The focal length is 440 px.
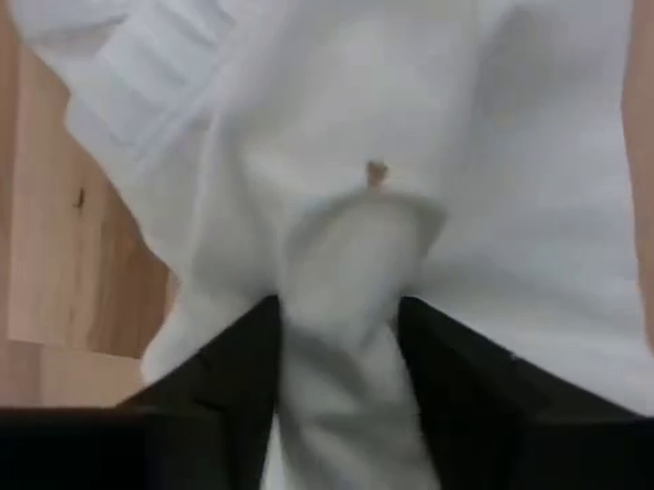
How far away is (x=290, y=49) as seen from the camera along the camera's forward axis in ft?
0.313

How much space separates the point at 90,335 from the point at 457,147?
9.3 cm

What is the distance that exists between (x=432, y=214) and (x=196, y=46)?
0.064 meters

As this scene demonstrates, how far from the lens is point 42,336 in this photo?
0.321 feet

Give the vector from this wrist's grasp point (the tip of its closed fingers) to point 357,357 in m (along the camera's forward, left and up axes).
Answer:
(-0.015, -0.003, -0.004)

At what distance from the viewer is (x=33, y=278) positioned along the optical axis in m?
0.096

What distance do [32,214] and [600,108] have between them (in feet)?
0.415

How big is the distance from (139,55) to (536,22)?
8.5 centimetres

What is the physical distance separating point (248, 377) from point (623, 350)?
8.2 cm

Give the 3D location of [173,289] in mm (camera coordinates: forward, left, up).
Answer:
(99, 35, -10)

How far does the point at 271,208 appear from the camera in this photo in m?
0.097

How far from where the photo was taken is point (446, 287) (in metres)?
0.101

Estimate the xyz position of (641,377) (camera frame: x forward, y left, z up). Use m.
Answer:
(0.098, -0.068, -0.029)

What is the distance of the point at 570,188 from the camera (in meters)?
0.096

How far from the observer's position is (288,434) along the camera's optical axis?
0.101 m

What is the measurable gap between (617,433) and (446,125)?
0.225 ft

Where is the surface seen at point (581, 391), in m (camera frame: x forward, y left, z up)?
(0.065, -0.036, -0.021)

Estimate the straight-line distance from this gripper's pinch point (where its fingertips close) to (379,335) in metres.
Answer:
0.015

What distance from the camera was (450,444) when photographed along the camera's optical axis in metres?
0.077

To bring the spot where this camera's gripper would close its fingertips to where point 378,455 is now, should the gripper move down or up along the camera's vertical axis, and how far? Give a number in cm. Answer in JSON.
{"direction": "down", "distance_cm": 2.8}

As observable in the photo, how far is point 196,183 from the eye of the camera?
98mm

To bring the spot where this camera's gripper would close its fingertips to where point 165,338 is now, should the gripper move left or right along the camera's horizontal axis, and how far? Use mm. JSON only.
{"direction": "left", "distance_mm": 41}
